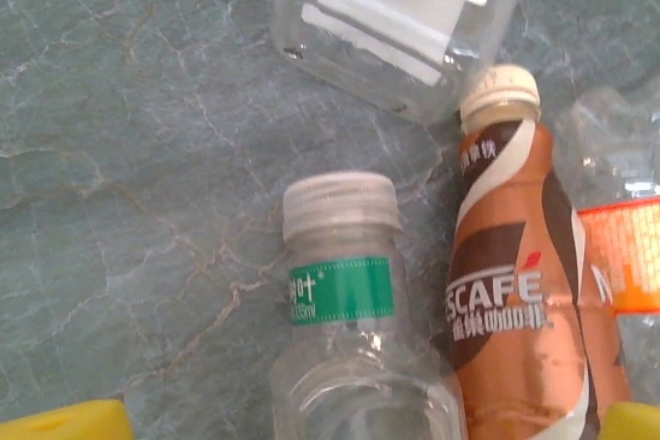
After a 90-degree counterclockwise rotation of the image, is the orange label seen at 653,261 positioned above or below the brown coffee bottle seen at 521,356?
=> above
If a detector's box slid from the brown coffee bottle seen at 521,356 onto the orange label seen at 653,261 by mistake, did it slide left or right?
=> right
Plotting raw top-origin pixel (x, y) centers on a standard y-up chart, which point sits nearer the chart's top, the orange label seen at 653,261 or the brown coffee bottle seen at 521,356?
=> the brown coffee bottle
